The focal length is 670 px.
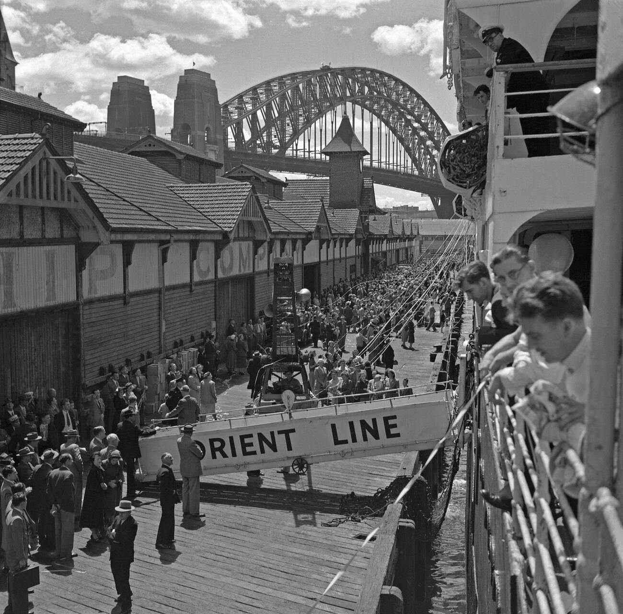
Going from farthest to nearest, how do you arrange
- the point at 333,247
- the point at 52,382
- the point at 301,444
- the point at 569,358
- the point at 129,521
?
1. the point at 333,247
2. the point at 52,382
3. the point at 301,444
4. the point at 129,521
5. the point at 569,358

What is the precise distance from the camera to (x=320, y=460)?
12133 mm

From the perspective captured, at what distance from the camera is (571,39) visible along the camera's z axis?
35.5 ft

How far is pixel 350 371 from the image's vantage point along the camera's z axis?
16.4m

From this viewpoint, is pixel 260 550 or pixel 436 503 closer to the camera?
pixel 260 550

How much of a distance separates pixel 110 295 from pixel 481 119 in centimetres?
981

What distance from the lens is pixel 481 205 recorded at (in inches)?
440

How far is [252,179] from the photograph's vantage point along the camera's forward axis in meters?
46.1

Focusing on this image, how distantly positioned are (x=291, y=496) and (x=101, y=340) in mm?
6870

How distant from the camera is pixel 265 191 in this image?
4738cm

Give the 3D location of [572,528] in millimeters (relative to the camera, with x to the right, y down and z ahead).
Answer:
(823, 698, 2127)

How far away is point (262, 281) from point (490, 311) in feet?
80.8

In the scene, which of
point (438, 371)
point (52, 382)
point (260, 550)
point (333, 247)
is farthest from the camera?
point (333, 247)

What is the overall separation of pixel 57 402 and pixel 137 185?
35.3 feet

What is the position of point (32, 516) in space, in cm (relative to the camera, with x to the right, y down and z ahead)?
(-387, 291, 937)

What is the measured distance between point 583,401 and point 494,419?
9.03 feet

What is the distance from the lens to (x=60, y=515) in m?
8.88

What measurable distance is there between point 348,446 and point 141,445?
12.0 feet

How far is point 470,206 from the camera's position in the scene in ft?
42.0

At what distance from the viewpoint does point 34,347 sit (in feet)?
45.4

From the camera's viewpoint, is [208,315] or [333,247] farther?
[333,247]

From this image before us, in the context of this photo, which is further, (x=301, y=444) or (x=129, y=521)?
(x=301, y=444)

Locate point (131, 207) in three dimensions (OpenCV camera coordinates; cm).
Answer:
(-518, -286, 1938)
